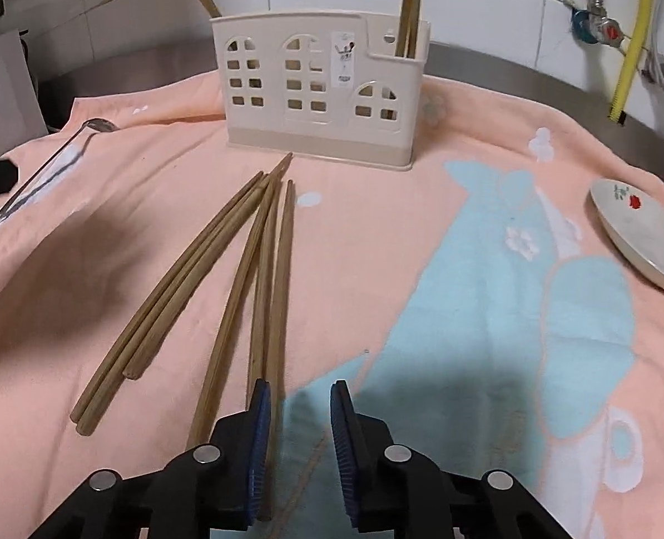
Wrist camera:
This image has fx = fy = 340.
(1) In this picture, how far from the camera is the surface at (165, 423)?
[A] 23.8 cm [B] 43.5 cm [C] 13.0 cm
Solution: [C]
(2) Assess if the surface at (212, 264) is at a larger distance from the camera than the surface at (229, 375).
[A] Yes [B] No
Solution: [A]
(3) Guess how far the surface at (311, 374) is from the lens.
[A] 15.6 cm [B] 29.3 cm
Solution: [A]
